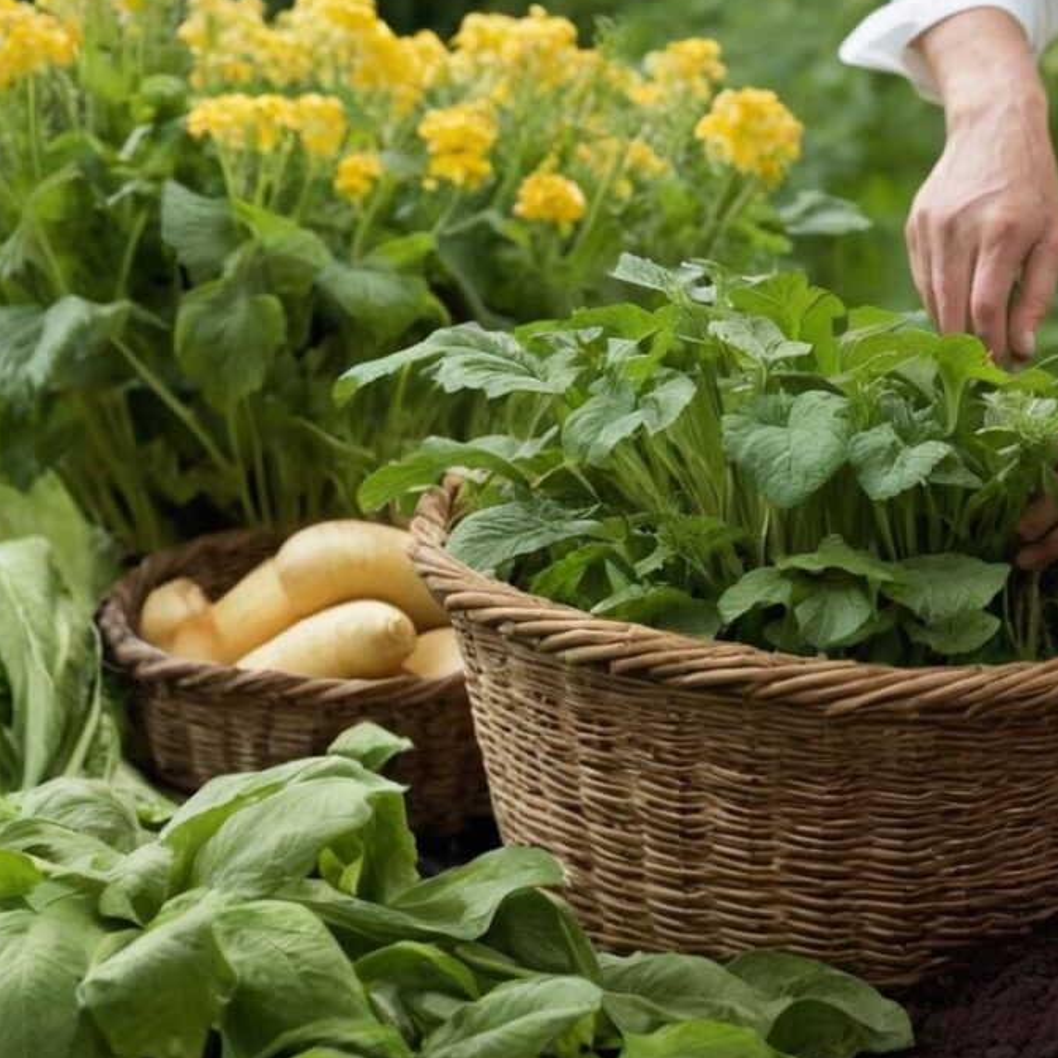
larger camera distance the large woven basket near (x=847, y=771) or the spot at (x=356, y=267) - The spot at (x=356, y=267)
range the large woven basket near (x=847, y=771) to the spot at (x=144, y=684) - 0.6 meters
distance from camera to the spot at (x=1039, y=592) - 1.6 meters
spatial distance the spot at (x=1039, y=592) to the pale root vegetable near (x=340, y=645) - 0.5 meters
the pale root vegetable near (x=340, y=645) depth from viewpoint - 1.9 meters
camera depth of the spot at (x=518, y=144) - 2.0 meters
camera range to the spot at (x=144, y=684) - 1.9 meters
